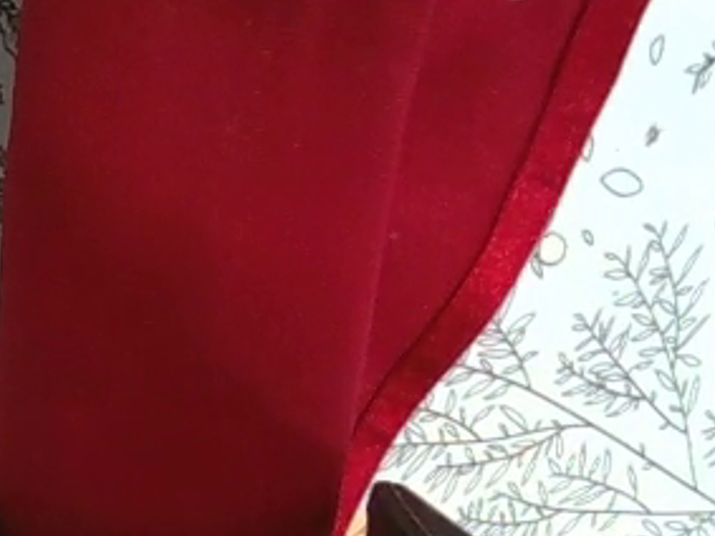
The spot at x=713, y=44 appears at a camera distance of 203 mm.
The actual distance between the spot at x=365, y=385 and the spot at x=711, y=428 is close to 99 mm.
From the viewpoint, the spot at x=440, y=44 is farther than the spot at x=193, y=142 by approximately 42 mm.
